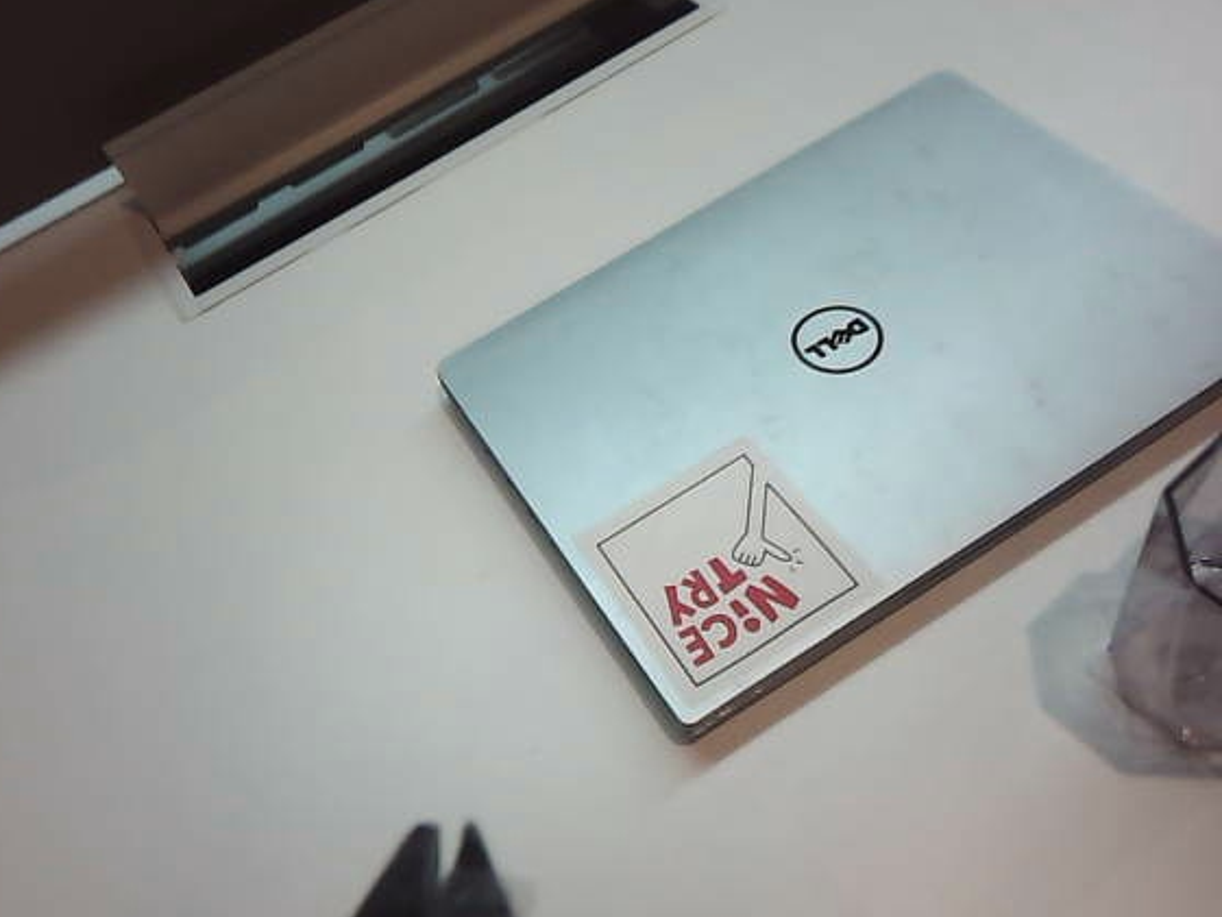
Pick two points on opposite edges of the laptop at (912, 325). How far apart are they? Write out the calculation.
Real size ≈ 32.5 cm
Edge pixels: (560, 556), (1130, 183)
Size in pixels = √((1130 - 560)² + (556 - 183)²) = 681 px
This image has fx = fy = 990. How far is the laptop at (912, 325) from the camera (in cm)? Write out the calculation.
Distance = focal length · real size / size in pixels = 990 · 32.5 / 681 = 47.2 cm
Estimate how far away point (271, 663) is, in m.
0.449
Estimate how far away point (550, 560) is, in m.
0.449
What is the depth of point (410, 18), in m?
0.649
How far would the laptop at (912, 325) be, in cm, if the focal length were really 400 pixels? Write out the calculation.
Distance = focal length · real size / size in pixels = 400 · 32.5 / 681 = 19.1 cm
